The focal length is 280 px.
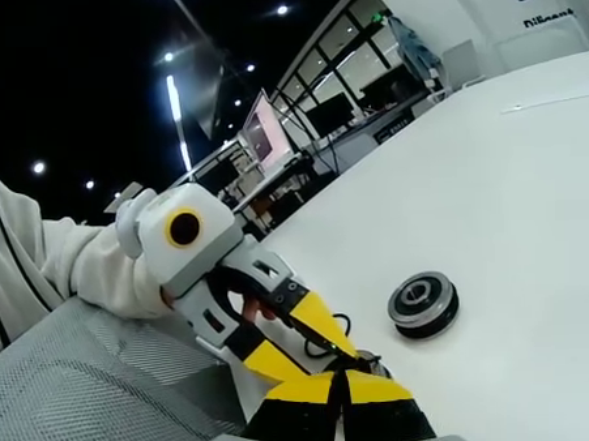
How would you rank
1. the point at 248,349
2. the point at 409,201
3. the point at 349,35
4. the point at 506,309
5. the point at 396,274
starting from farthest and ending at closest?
the point at 349,35 → the point at 409,201 → the point at 396,274 → the point at 248,349 → the point at 506,309

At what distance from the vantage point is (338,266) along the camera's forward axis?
293 mm

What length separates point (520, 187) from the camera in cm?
18.2

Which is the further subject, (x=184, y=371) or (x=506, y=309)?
(x=184, y=371)

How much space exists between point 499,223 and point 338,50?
455.4 cm

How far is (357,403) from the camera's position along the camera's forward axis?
7.3cm

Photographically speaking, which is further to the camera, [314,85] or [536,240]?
[314,85]

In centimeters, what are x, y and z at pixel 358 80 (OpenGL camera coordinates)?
(93.6, 223.7, -389.6)

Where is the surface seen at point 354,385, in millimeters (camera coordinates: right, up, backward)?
(21, -61, -87)

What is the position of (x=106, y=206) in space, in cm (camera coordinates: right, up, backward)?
(-370.2, 34.1, -451.6)

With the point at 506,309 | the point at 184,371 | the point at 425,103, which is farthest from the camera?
the point at 425,103

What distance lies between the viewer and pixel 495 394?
3.02 inches

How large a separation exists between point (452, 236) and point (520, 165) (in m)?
0.121

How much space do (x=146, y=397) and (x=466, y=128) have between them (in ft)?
1.958

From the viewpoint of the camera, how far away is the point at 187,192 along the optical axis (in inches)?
7.25

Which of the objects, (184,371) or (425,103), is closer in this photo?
(184,371)

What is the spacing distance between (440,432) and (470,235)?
15.1 cm

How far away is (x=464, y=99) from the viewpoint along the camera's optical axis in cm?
68.5

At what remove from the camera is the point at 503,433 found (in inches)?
2.32

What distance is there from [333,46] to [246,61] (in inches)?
54.67

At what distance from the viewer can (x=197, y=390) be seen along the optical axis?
22.6cm

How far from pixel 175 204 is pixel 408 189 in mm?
293

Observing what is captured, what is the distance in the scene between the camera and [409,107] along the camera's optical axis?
2131mm
